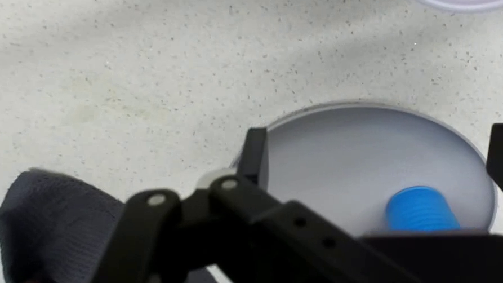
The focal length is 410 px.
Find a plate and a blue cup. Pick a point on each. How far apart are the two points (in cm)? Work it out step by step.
Plate: pixel (331, 163), depth ≈ 38.0 cm
Blue cup: pixel (421, 210), depth ≈ 36.5 cm
Offset in the image plane ≈ 8.8 cm
Depth offset = 38.0 - 36.5 = 1.5 cm
Distance = sqrt(offset in the image plane^2 + depth offset^2) = sqrt(8.8^2 + 1.5^2) = 8.9 cm
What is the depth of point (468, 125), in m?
0.355
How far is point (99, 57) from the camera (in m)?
0.331
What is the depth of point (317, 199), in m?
0.405
